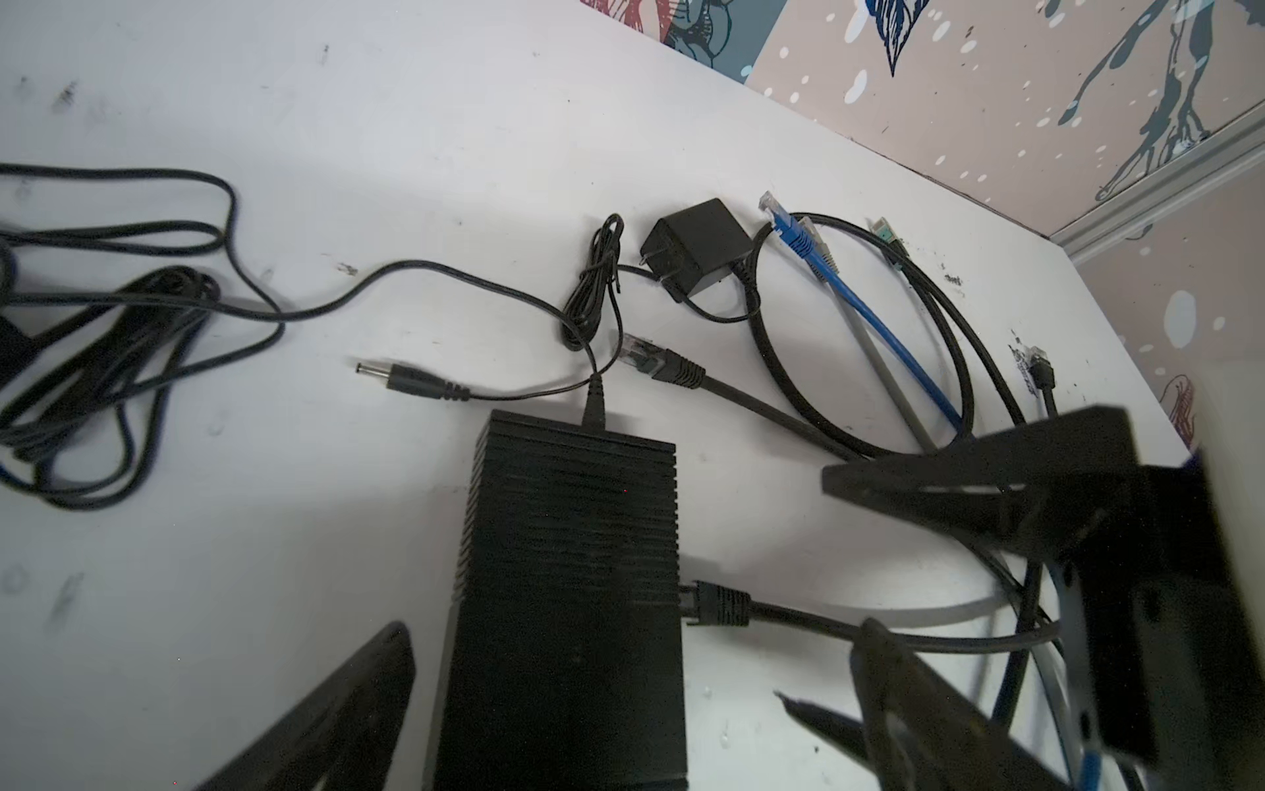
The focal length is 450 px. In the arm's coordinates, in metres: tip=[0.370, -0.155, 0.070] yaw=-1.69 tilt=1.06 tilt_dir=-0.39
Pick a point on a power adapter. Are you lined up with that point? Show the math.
Power adapter: pixel (699, 246)
Where the gripper would land, going straight down: (573, 648)
Gap right in the picture ≈ 0.054 m
Gap up in the picture ≈ 0.162 m
Picture right, in the arm's axes = (cos(yaw), sin(yaw)) = (cos(-1.69), sin(-1.69)) = (-0.119, -0.993)
Picture up, in the arm's axes = (-sin(yaw), cos(yaw)) = (0.993, -0.119)
Move = gap right × picture right + gap up × picture up = 0.054 × (-0.119, -0.993) + 0.162 × (0.993, -0.119) = (0.154, -0.073) m
New position = tip + move = (0.370, -0.155) + (0.154, -0.073) = (0.524, -0.228) m
Distance to move = √(0.154² + (-0.073)²) = 0.170 m
Lined up (within 0.02 m)? 0.170 ≥ 0.02, so no
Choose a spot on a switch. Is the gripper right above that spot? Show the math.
Switch: pixel (568, 582)
Where the gripper would land, going straight down: (573, 648)
Gap right in the picture ≈ -0.003 m
Gap up in the picture ≈ 0.016 m
Picture right, in the arm's axes = (cos(yaw), sin(yaw)) = (cos(-1.69), sin(-1.69)) = (-0.119, -0.993)
Picture up, in the arm's axes = (-sin(yaw), cos(yaw)) = (0.993, -0.119)
Move = gap right × picture right + gap up × picture up = -0.003 × (-0.119, -0.993) + 0.016 × (0.993, -0.119) = (0.016, 0.001) m
New position = tip + move = (0.370, -0.155) + (0.016, 0.001) = (0.386, -0.154) m
Distance to move = √(0.016² + 0.001²) = 0.016 m
Lined up (within 0.02 m)? 0.016 < 0.02, so yes
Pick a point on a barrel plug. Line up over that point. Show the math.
Barrel plug: pixel (410, 380)
Where the gripper would land, going straight down: (573, 648)
Gap right in the picture ≈ -0.056 m
Gap up in the picture ≈ 0.075 m
Picture right, in the arm's axes = (cos(yaw), sin(yaw)) = (cos(-1.69), sin(-1.69)) = (-0.119, -0.993)
Picture up, in the arm's axes = (-sin(yaw), cos(yaw)) = (0.993, -0.119)
Move = gap right × picture right + gap up × picture up = -0.056 × (-0.119, -0.993) + 0.075 × (0.993, -0.119) = (0.081, 0.047) m
New position = tip + move = (0.370, -0.155) + (0.081, 0.047) = (0.451, -0.108) m
Distance to move = √(0.081² + 0.047²) = 0.094 m
Lined up already (within 0.02 m)? 0.094 ≥ 0.02, so no
